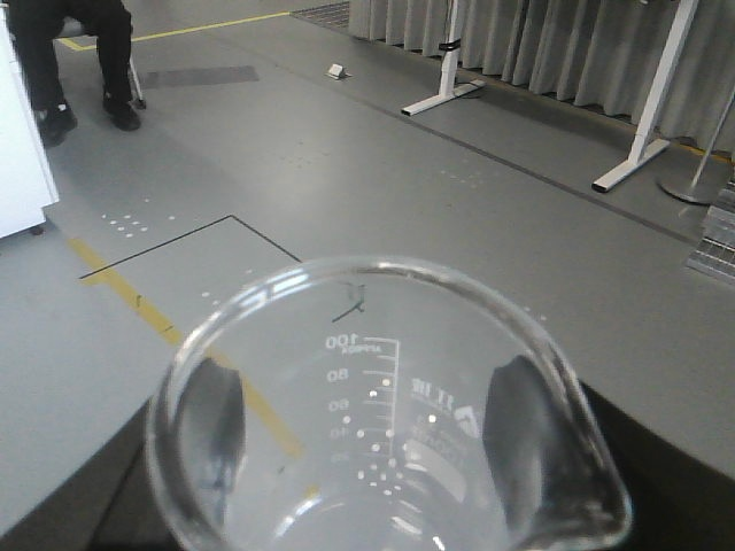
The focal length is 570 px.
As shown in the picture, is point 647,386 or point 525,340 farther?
point 647,386

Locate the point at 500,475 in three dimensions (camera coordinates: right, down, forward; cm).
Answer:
(2.6, 4.2, 11.2)

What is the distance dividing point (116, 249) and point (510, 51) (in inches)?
91.67

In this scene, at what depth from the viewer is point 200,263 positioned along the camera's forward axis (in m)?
1.824

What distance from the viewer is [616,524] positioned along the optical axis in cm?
8.0

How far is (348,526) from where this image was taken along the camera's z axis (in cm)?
12.7

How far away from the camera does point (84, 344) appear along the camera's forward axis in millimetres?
1516

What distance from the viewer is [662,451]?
0.288 ft

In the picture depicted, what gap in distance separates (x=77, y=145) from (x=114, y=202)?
539 millimetres

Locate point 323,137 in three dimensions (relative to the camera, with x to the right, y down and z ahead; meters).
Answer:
(-0.200, -0.559, 2.638)

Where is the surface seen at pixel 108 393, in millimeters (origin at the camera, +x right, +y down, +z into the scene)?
(-624, 328, 1391)

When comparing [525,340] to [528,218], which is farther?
[528,218]

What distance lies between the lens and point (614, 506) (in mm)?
82

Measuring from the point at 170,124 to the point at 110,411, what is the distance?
5.456 ft

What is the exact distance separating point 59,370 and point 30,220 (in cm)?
66.2

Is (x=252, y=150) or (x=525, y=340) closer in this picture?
(x=525, y=340)

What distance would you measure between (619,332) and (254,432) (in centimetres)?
164.8

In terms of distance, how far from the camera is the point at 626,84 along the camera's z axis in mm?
2820

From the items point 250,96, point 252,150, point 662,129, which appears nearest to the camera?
point 252,150

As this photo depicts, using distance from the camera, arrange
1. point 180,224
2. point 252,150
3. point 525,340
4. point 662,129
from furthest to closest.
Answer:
point 662,129 → point 252,150 → point 180,224 → point 525,340

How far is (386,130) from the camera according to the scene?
8.960 feet

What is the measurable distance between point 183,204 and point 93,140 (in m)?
0.710

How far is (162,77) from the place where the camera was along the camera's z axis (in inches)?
123.97
